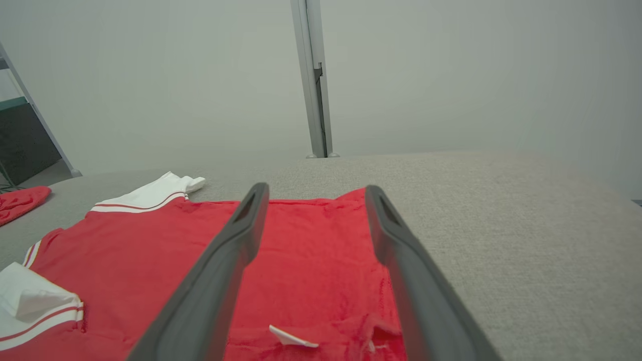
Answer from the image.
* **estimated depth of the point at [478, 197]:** 0.290 meters.
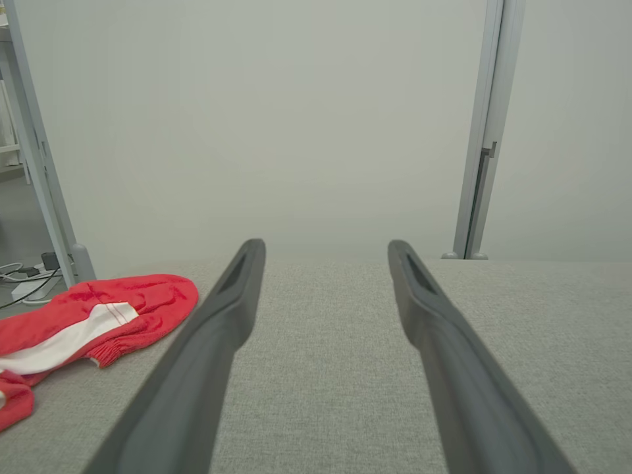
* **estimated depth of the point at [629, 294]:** 0.355 meters.
